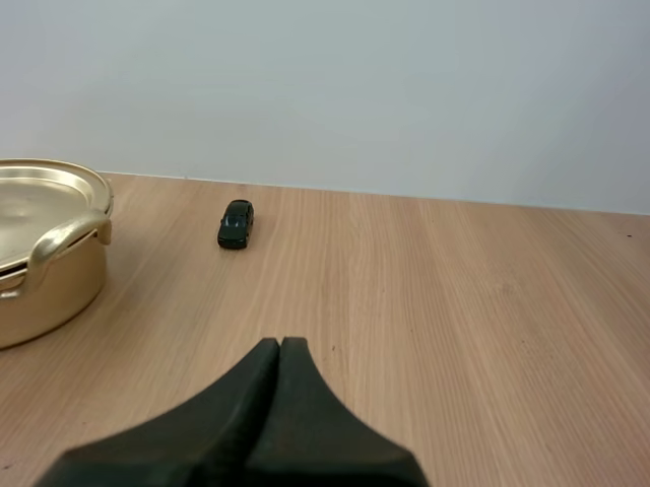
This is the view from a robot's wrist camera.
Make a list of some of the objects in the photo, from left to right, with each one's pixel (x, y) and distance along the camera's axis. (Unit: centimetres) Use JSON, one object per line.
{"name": "gold metal pot", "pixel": [55, 229], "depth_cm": 23.7}
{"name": "black toy car", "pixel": [237, 223], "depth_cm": 37.9}

